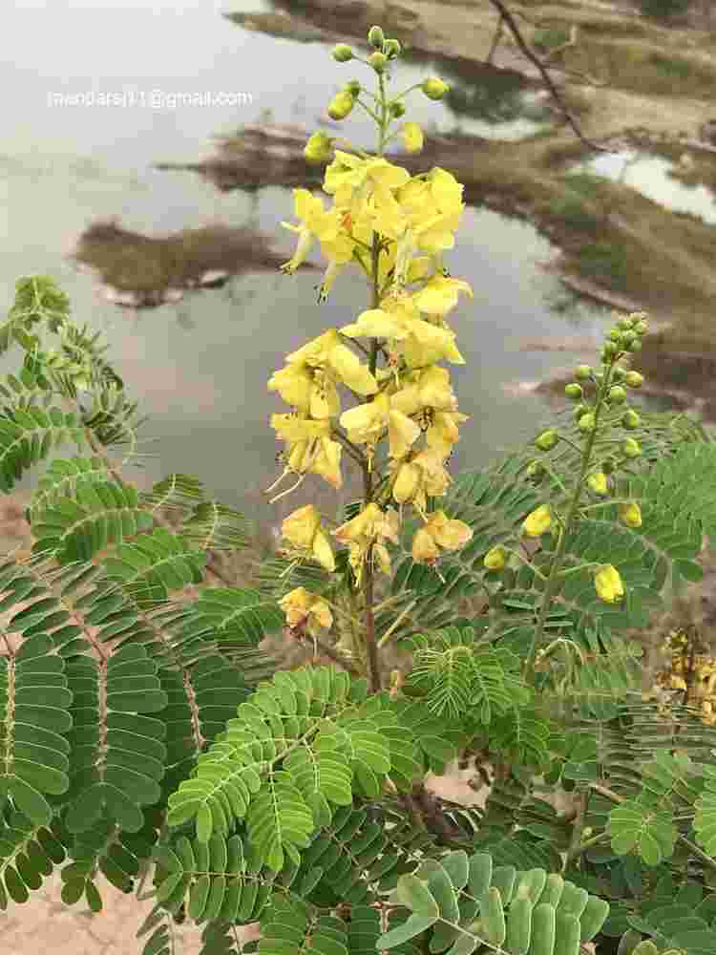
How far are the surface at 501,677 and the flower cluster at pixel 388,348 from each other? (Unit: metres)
Estimated: 0.152m.
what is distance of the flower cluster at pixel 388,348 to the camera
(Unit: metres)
I'd estimate 0.499m.
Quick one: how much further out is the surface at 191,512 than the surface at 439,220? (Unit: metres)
It's 0.218m deeper.
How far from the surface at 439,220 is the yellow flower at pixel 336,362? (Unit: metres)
Roughly 0.066m.
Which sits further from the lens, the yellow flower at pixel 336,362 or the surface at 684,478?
That's the surface at 684,478.
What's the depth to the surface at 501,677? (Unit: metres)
Maybe 0.555m.
